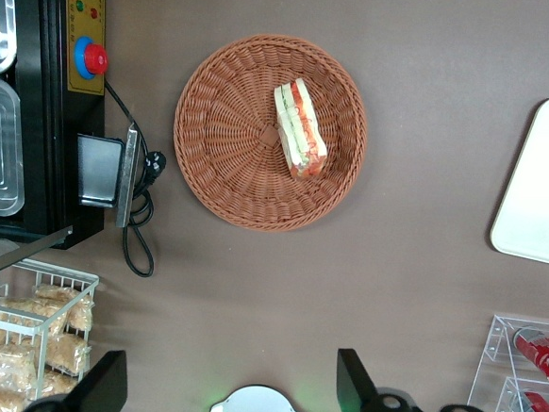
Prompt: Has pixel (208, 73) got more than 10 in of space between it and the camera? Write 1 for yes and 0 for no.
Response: 1

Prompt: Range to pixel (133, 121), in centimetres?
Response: I'd say 60.9 cm.

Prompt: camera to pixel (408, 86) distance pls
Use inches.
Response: Maybe 22.7 in.

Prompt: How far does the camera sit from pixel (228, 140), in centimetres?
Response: Somewhere near 59.9 cm.

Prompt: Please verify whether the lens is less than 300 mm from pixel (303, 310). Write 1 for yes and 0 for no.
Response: 0

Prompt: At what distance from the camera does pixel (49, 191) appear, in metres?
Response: Pixel (49, 191) sits about 0.515 m away.

